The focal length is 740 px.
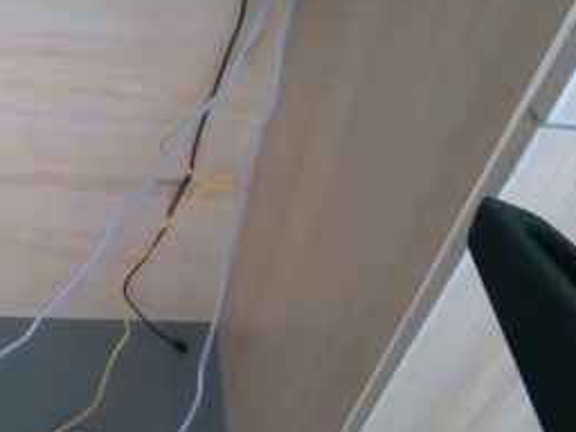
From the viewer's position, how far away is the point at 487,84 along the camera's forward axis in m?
0.476

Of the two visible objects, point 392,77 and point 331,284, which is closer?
point 392,77

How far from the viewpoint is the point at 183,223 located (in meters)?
1.078

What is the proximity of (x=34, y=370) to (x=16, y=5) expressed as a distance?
55.6 cm

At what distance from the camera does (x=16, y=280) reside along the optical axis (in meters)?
1.113

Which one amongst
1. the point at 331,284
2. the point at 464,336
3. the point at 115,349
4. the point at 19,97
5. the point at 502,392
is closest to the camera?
the point at 464,336

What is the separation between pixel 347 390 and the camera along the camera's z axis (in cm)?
65.8

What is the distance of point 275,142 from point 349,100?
23.8 centimetres

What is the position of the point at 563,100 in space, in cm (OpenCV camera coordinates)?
(13.5, -5.7, 42.0)

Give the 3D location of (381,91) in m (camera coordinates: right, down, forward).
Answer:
(0.070, -0.096, 0.628)

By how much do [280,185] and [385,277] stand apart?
32.6 cm

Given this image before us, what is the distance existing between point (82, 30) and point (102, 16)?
29mm

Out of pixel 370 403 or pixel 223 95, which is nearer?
pixel 370 403

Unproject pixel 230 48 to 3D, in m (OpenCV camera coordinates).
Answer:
(-0.069, -0.194, 0.904)

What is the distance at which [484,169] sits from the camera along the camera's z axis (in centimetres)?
47.2

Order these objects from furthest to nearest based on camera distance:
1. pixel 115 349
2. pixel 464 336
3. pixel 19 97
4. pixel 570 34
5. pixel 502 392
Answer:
pixel 115 349, pixel 19 97, pixel 502 392, pixel 464 336, pixel 570 34

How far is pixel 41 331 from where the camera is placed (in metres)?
1.148

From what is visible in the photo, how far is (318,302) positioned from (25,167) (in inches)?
18.13

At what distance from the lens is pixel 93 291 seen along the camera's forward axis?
114.9 centimetres

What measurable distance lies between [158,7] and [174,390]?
0.573 meters

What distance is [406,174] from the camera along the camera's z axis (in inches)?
22.62

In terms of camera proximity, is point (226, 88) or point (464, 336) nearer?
point (464, 336)

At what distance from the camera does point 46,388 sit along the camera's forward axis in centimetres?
108.9
